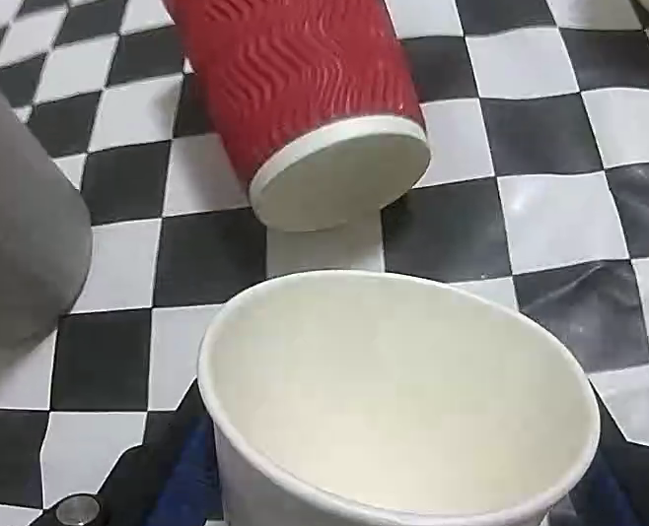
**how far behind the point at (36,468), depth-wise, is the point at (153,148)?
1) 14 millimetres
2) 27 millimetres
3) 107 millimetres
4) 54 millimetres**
4)

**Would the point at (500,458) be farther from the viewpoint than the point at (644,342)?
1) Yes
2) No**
2)

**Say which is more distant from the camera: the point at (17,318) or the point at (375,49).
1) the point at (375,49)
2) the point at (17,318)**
2)

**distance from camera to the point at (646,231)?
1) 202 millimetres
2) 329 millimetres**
1)

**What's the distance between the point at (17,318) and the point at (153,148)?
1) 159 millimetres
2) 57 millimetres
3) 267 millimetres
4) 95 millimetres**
4)

